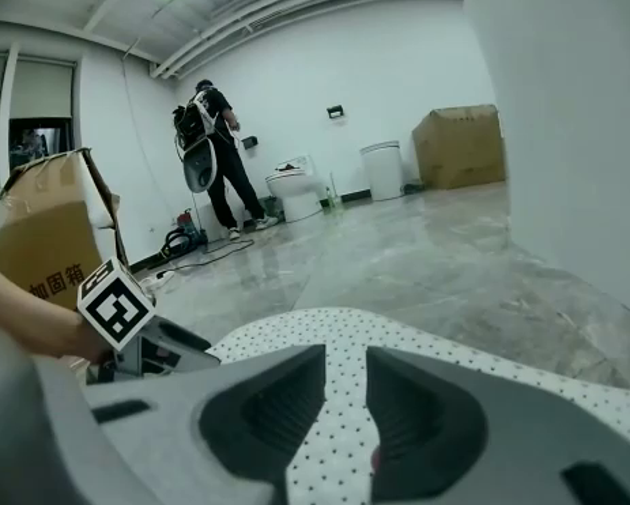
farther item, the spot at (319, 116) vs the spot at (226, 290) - the spot at (319, 116)
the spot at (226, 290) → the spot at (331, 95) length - 2.41m
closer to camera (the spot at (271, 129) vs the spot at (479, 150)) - the spot at (479, 150)
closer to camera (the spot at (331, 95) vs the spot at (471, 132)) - the spot at (471, 132)
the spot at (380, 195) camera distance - 1.68m
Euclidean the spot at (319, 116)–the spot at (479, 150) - 1.74m
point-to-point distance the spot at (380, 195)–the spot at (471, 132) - 0.91m
